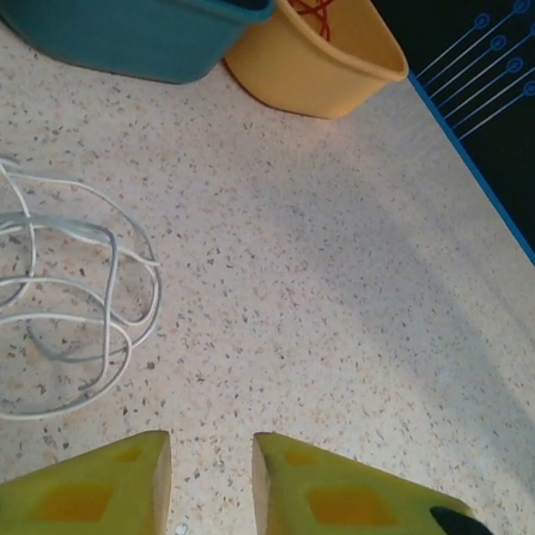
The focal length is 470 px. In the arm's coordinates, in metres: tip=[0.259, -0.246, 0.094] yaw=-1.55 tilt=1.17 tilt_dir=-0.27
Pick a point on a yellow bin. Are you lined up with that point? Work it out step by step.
Yellow bin: pixel (298, 72)
Where the gripper would land if it went straight down: (65, 512)
Error right in the image: about 0.094 m
Error up in the image: about 0.277 m
Image right, in the arm's axes = (cos(yaw), sin(yaw)) = (cos(-1.55), sin(-1.55)) = (0.021, -1.000)
Image up, in the arm's axes = (-sin(yaw), cos(yaw)) = (1.000, 0.021)
Move = error right * image right + error up * image up = 0.094 * (0.021, -1.000) + 0.277 * (1.000, 0.021) = (0.279, -0.088) m
Goal = tip + move = (0.259, -0.246) + (0.279, -0.088) = (0.538, -0.334) m
Length of the move = sqrt(0.279^2 + (-0.088)^2) = 0.293 m
Lined up (within 0.02 m)? 0.293 >= 0.02, so no
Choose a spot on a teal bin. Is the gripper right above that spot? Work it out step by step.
Teal bin: pixel (165, 41)
Where the gripper would land if it went straight down: (65, 512)
Error right in the image: about -0.003 m
Error up in the image: about 0.222 m
Image right, in the arm's axes = (cos(yaw), sin(yaw)) = (cos(-1.55), sin(-1.55)) = (0.021, -1.000)
Image up, in the arm's axes = (-sin(yaw), cos(yaw)) = (1.000, 0.021)
Move = error right * image right + error up * image up = -0.003 * (0.021, -1.000) + 0.222 * (1.000, 0.021) = (0.222, 0.008) m
Goal = tip + move = (0.259, -0.246) + (0.222, 0.008) = (0.481, -0.238) m
Length of the move = sqrt(0.222^2 + 0.008^2) = 0.222 m
Lined up (within 0.02 m)? 0.222 >= 0.02, so no
